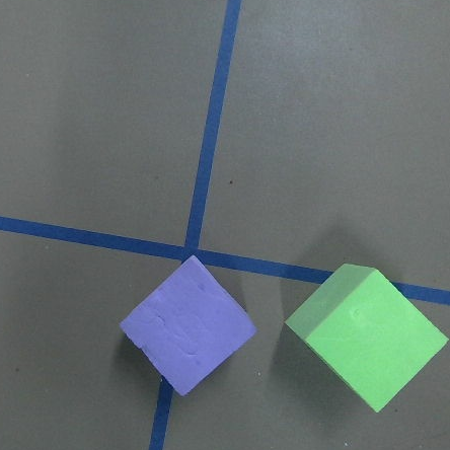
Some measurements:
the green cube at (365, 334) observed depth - 27 centimetres
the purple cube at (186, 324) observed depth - 28 centimetres
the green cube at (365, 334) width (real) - 8 centimetres
